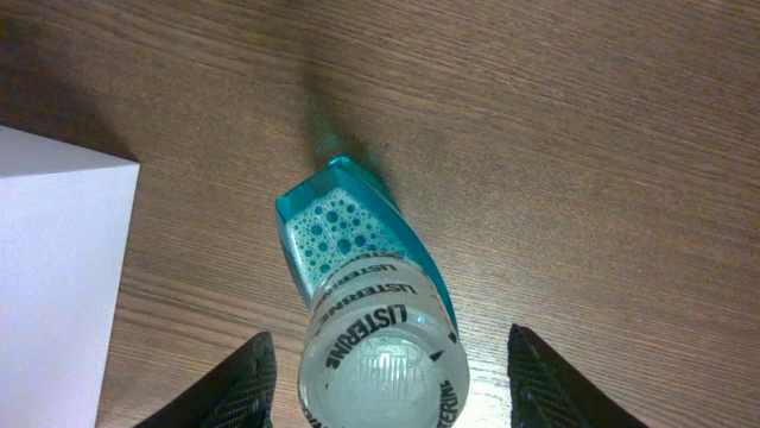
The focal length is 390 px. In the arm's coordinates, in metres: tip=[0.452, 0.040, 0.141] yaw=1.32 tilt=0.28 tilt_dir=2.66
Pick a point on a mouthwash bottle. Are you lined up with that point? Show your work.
Mouthwash bottle: pixel (355, 257)
Spot straight below the gripper: (375, 354)
Offset right in the image ≈ -0.004 m
Offset up in the image ≈ 0.025 m
Image right, in the arm's axes = (cos(yaw), sin(yaw)) = (cos(1.32), sin(1.32)) = (0.248, 0.969)
Image up, in the arm's axes = (-sin(yaw), cos(yaw)) = (-0.969, 0.248)
Move = offset right · image right + offset up · image up = -0.004 · (0.248, 0.969) + 0.025 · (-0.969, 0.248) = (-0.025, 0.002) m
Target = tip + move = (0.452, 0.040) + (-0.025, 0.002) = (0.427, 0.042) m
Distance to move = √((-0.025)² + 0.002²) = 0.025 m
Lined up (within 0.02 m)? 0.025 ≥ 0.02, so no
